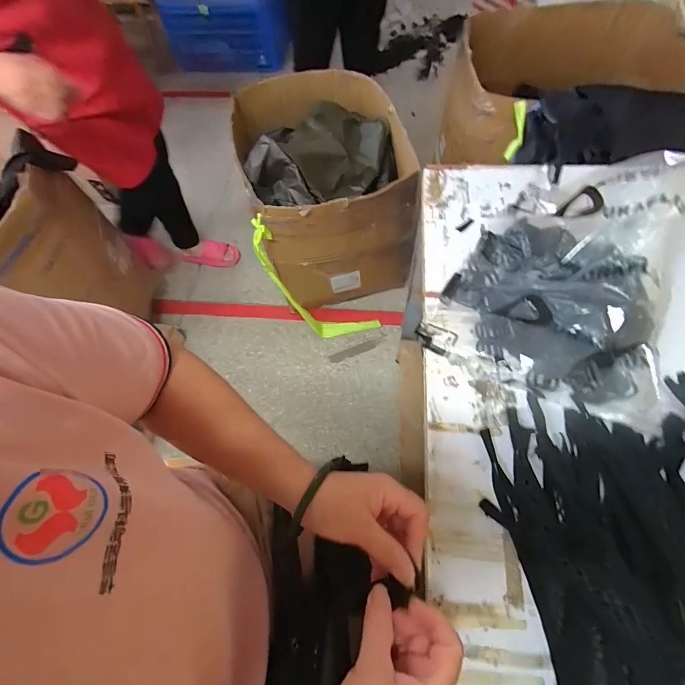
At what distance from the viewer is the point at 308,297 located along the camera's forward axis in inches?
49.90

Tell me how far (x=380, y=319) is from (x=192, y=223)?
101.1 centimetres

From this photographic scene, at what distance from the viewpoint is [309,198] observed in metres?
0.96

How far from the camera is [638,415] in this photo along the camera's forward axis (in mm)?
401

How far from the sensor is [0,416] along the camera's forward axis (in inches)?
6.86

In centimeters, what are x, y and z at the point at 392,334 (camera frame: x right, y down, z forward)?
(18.2, -2.8, 130.9)

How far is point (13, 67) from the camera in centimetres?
56.3

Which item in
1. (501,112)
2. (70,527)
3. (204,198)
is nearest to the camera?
(70,527)

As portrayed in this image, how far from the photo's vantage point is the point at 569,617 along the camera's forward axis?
33.7 cm

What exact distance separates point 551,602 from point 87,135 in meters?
1.25

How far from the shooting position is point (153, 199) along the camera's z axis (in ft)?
5.12

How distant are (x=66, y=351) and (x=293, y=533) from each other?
9.12 inches

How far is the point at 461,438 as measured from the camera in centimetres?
42.9

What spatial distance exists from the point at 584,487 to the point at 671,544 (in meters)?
0.08

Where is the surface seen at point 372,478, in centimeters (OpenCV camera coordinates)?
(2.6, 11.8, 31.5)

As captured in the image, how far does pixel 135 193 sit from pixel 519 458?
1756mm

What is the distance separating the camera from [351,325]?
1.33m

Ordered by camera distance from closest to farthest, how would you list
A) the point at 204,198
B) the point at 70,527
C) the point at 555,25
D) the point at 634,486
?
the point at 70,527 < the point at 634,486 < the point at 555,25 < the point at 204,198

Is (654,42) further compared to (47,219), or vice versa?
(654,42)

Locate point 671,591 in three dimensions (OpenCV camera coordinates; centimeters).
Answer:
(29.6, 22.4, 32.6)

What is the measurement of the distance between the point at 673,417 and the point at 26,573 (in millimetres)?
569

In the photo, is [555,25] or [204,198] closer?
[555,25]

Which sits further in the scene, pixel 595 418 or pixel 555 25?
pixel 555 25
